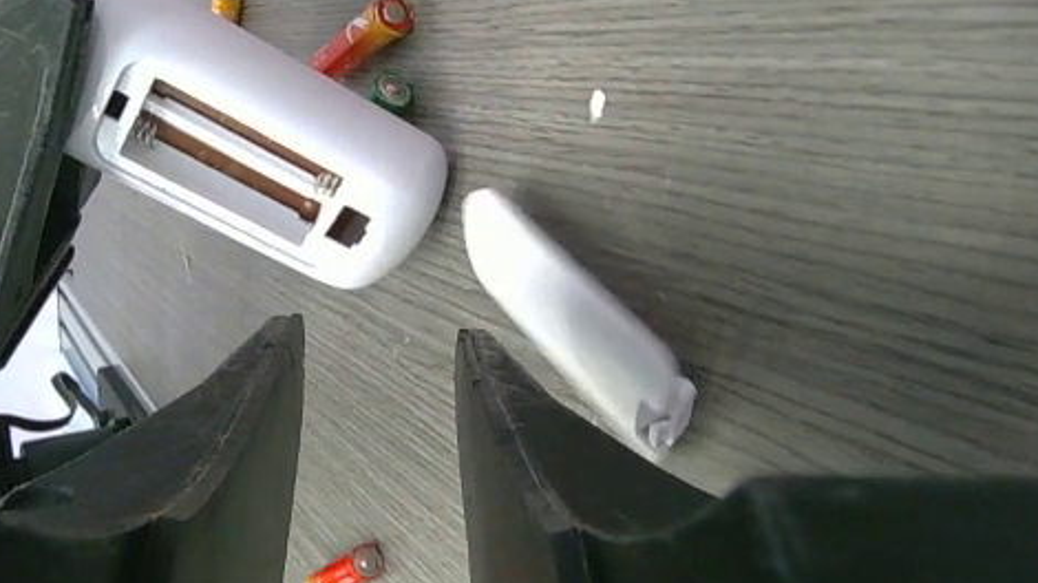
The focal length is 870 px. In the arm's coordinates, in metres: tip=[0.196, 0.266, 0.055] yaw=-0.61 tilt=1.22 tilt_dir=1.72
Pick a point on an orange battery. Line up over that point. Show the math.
Orange battery: pixel (385, 20)
Going straight down, the gripper lands at: (530, 325)
Gap right in the image ≈ -0.056 m
Gap up in the image ≈ 0.063 m
Image right, in the arm's axes = (cos(yaw), sin(yaw)) = (cos(-0.61), sin(-0.61)) = (0.820, -0.573)
Image up, in the arm's axes = (-sin(yaw), cos(yaw)) = (0.573, 0.820)
Move = gap right · image right + gap up · image up = -0.056 · (0.820, -0.573) + 0.063 · (0.573, 0.820) = (-0.010, 0.084) m
Target = tip + move = (0.196, 0.266) + (-0.010, 0.084) = (0.186, 0.350) m
Distance to move = √((-0.010)² + 0.084²) = 0.085 m
Lined up before the move (within 0.02 m)? 0.085 ≥ 0.02, so no
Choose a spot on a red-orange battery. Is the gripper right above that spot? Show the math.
Red-orange battery: pixel (361, 566)
Going straight down, the gripper lands at: (530, 325)
Gap right in the image ≈ -0.080 m
Gap up in the image ≈ -0.086 m
Image right, in the arm's axes = (cos(yaw), sin(yaw)) = (cos(-0.61), sin(-0.61)) = (0.820, -0.573)
Image up, in the arm's axes = (-sin(yaw), cos(yaw)) = (0.573, 0.820)
Move = gap right · image right + gap up · image up = -0.080 · (0.820, -0.573) + (-0.086) · (0.573, 0.820) = (-0.115, -0.025) m
Target = tip + move = (0.196, 0.266) + (-0.115, -0.025) = (0.081, 0.241) m
Distance to move = √((-0.115)² + (-0.025)²) = 0.118 m
Lined up (within 0.02 m)? 0.118 ≥ 0.02, so no
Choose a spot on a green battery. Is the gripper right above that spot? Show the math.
Green battery: pixel (392, 91)
Going straight down, the gripper lands at: (530, 325)
Gap right in the image ≈ -0.058 m
Gap up in the image ≈ 0.046 m
Image right, in the arm's axes = (cos(yaw), sin(yaw)) = (cos(-0.61), sin(-0.61)) = (0.820, -0.573)
Image up, in the arm's axes = (-sin(yaw), cos(yaw)) = (0.573, 0.820)
Move = gap right · image right + gap up · image up = -0.058 · (0.820, -0.573) + 0.046 · (0.573, 0.820) = (-0.021, 0.071) m
Target = tip + move = (0.196, 0.266) + (-0.021, 0.071) = (0.175, 0.337) m
Distance to move = √((-0.021)² + 0.071²) = 0.074 m
Lined up (within 0.02 m)? 0.074 ≥ 0.02, so no
